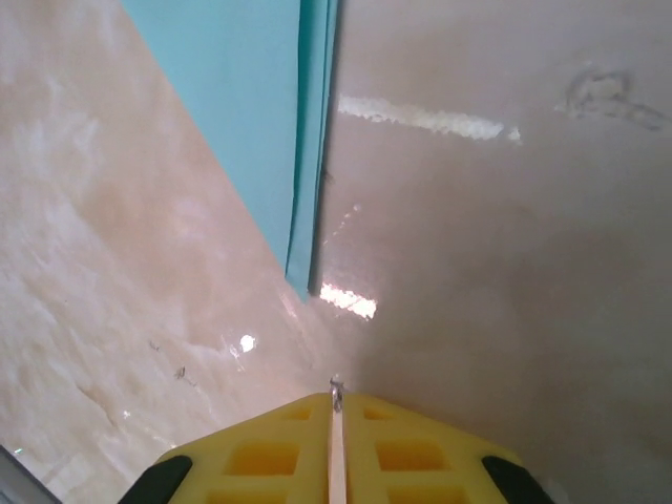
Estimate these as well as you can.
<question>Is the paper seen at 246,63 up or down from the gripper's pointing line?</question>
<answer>up</answer>
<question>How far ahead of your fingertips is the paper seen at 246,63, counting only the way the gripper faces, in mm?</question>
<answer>28 millimeters</answer>
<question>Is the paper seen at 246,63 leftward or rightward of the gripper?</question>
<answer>left</answer>
